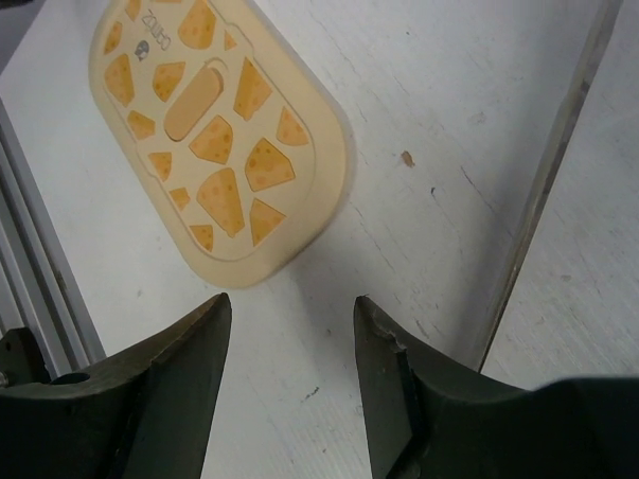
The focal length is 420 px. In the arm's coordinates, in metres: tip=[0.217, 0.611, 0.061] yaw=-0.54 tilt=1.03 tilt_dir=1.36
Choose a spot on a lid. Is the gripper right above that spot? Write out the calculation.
Lid: pixel (218, 138)
Going straight down, the gripper lands at: (332, 303)
Gap right in the picture ≈ -0.056 m
Gap up in the picture ≈ 0.078 m
Picture right, in the arm's axes = (cos(yaw), sin(yaw)) = (cos(-0.54), sin(-0.54)) = (0.858, -0.514)
Picture up, in the arm's axes = (-sin(yaw), cos(yaw)) = (0.514, 0.858)
Move = gap right × picture right + gap up × picture up = -0.056 × (0.858, -0.514) + 0.078 × (0.514, 0.858) = (-0.008, 0.096) m
New position = tip + move = (0.217, 0.611) + (-0.008, 0.096) = (0.209, 0.707) m
Distance to move = √((-0.008)² + 0.096²) = 0.096 m
Lined up (within 0.02 m)? 0.096 ≥ 0.02, so no
